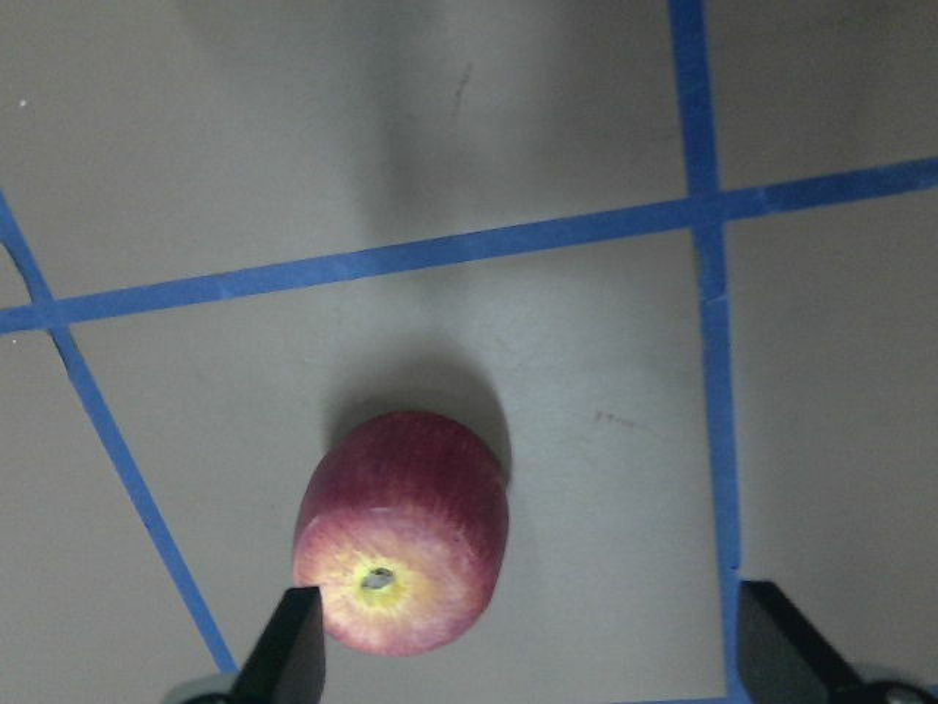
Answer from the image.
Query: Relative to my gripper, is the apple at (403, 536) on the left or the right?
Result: With the gripper as reference, the apple at (403, 536) sits to the left.
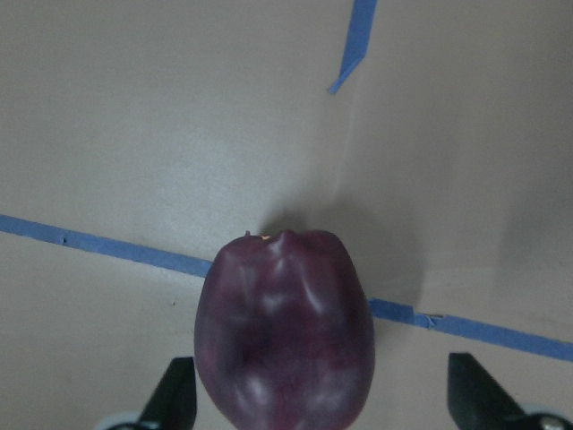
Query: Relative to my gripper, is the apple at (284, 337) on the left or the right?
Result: With the gripper as reference, the apple at (284, 337) sits to the left.
